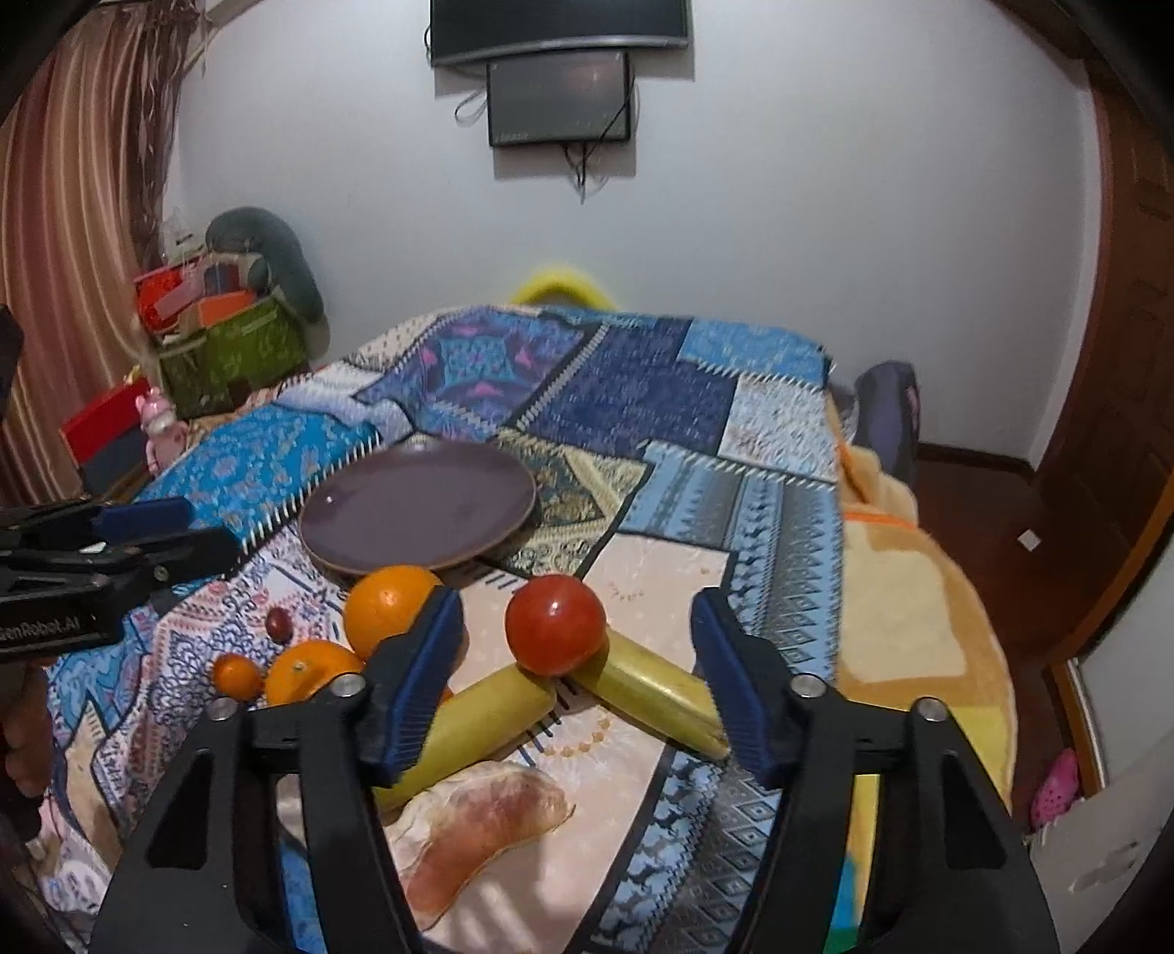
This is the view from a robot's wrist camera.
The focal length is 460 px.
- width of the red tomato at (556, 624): 4.7 centimetres
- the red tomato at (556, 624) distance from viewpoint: 19.5 centimetres
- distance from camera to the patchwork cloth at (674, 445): 44.0 centimetres
